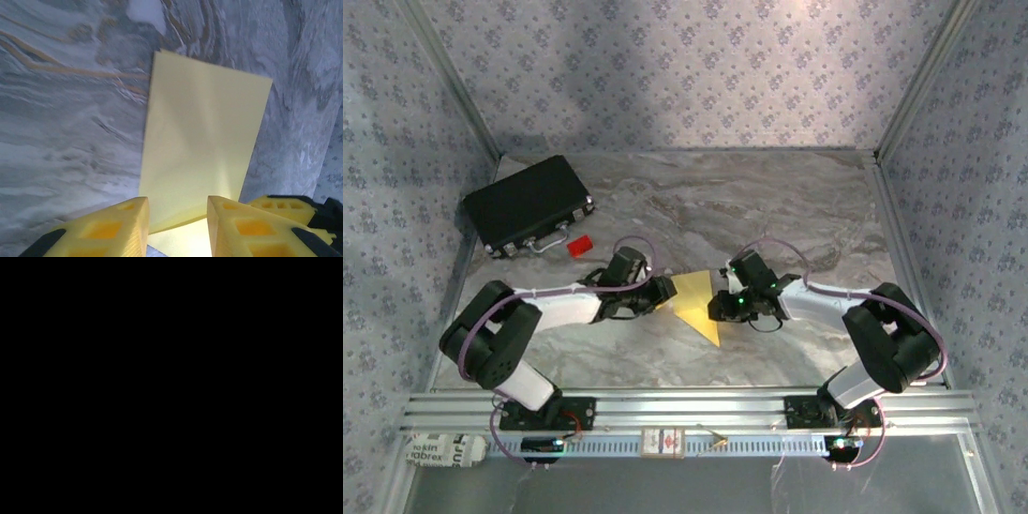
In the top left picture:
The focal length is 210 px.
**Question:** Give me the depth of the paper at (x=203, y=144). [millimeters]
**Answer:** 146 mm.

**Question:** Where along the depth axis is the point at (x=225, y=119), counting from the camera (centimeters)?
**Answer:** 15.8 cm.

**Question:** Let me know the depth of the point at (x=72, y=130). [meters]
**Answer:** 0.083 m.

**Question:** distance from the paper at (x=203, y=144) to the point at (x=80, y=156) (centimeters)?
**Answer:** 8.4 cm.

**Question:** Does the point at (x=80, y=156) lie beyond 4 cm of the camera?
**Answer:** Yep.

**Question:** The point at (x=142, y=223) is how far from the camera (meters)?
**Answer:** 0.080 m.

